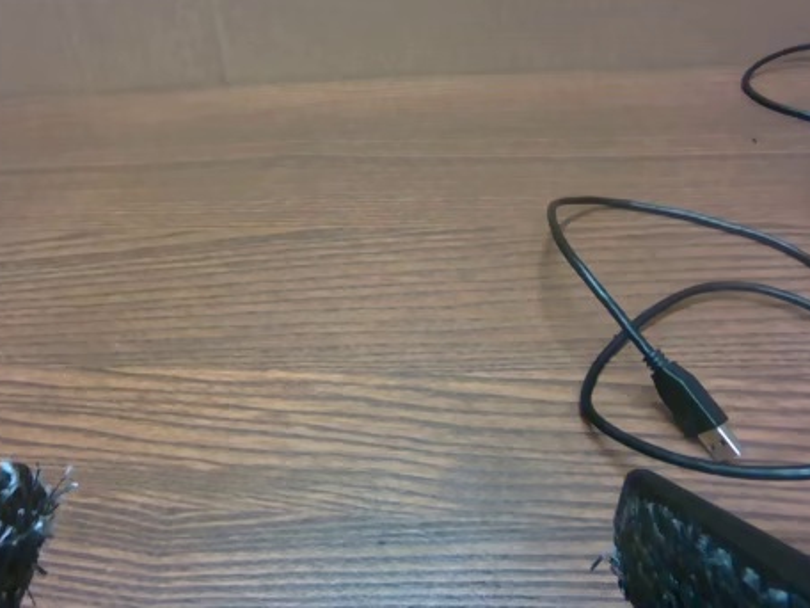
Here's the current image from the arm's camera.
**Question:** Current distance from fingertips to the plug at x=700, y=418? Roughly is fine.
**Answer:** about 201 millimetres

